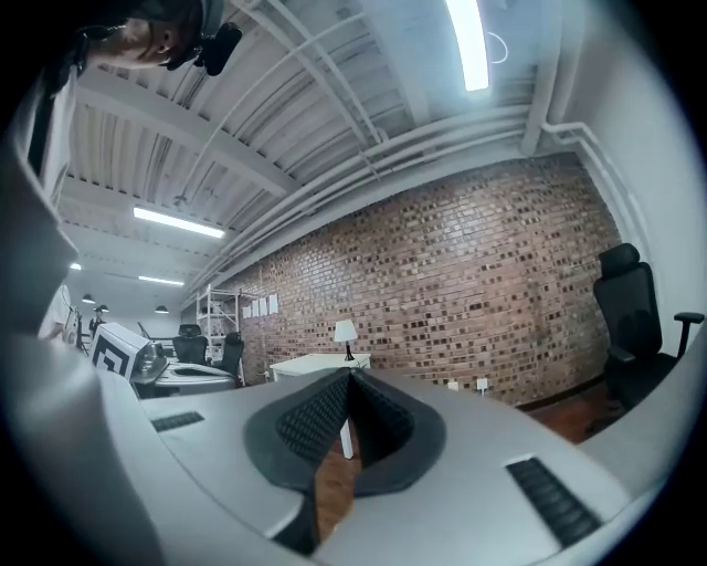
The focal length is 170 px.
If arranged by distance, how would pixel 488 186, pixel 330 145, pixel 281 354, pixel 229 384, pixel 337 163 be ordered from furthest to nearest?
pixel 281 354 > pixel 337 163 > pixel 330 145 > pixel 488 186 > pixel 229 384

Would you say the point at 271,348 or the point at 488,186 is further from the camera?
the point at 271,348

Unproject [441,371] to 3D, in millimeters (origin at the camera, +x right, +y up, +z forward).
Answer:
(757, -778, 1248)

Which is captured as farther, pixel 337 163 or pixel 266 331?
pixel 266 331

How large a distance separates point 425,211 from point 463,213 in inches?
13.97

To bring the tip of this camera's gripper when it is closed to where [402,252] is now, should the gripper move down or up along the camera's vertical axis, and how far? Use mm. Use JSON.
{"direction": "up", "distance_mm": 335}

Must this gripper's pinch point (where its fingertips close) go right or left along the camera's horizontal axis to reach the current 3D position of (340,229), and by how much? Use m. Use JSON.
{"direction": "left", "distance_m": 0.146}

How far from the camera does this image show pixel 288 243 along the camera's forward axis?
2373 mm

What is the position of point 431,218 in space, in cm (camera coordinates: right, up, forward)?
(74.1, 60.6, 145.7)

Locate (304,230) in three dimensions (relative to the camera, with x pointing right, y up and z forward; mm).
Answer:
(-684, 715, 2222)

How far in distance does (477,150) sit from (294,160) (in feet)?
6.58

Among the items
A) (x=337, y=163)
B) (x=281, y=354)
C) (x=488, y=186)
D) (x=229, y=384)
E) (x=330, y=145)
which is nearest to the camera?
(x=229, y=384)

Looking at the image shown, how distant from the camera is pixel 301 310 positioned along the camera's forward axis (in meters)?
2.09

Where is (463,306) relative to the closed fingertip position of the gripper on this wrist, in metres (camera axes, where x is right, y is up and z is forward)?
(0.926, -0.155, 1.143)

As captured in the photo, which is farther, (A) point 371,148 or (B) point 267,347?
(B) point 267,347

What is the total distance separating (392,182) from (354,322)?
5.164 feet

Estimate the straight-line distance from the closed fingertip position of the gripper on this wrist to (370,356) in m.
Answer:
1.63

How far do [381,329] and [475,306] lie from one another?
86.1 centimetres

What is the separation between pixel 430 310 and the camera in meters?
1.38

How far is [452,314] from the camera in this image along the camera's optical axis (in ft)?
4.21

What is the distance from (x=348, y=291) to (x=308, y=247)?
34.02 inches

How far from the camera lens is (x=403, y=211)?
1.59 meters

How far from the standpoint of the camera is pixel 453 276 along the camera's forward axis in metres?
1.32

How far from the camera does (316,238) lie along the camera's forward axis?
2.11 meters

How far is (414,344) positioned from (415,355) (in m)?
0.10

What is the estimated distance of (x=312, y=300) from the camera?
2.01 metres

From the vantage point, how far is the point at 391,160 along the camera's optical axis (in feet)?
4.41
